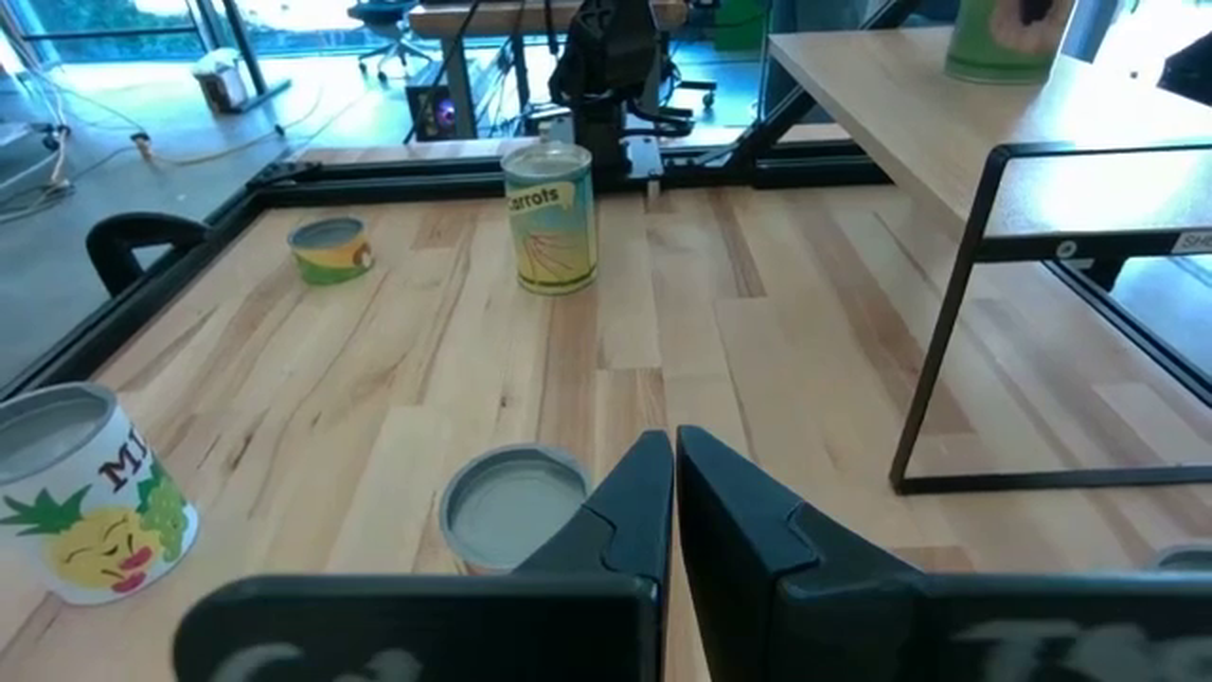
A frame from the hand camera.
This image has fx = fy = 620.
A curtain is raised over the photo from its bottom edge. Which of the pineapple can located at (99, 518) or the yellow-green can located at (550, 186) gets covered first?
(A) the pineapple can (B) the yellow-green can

A

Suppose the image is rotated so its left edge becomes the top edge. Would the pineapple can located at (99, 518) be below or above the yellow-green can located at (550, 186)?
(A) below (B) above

B

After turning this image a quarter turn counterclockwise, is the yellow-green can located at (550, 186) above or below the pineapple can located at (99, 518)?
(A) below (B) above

B

